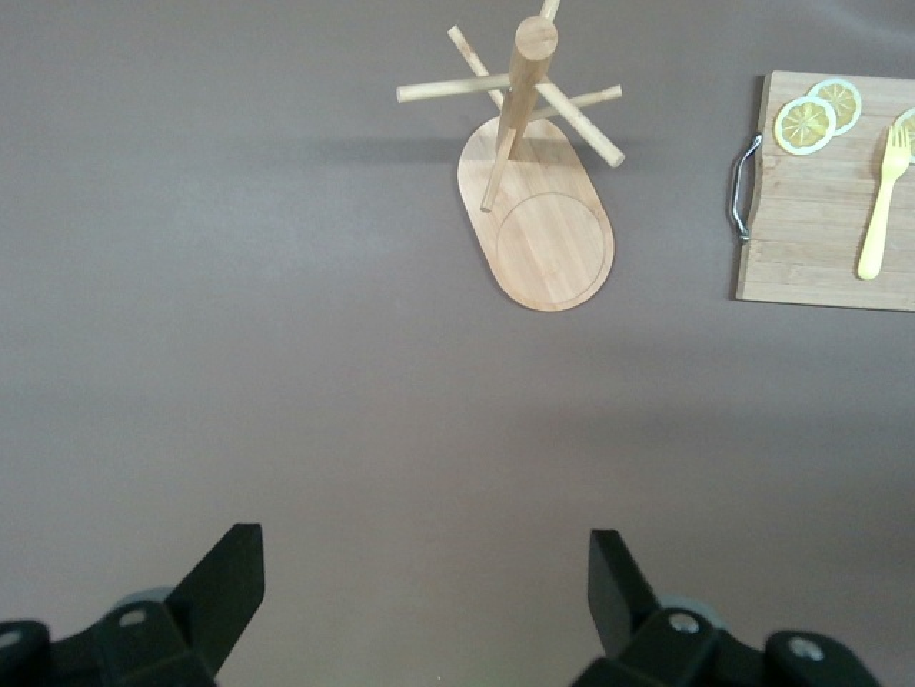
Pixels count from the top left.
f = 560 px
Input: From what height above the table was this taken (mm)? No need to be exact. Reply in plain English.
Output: The camera is at 624mm.
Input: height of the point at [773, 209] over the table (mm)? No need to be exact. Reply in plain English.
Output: Its height is 16mm.
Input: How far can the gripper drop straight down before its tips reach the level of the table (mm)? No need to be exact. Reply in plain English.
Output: The drop is 470mm.
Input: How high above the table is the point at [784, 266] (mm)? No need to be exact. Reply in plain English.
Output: It's 16mm up.
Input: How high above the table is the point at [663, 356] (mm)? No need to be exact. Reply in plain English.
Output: It's 0mm up.
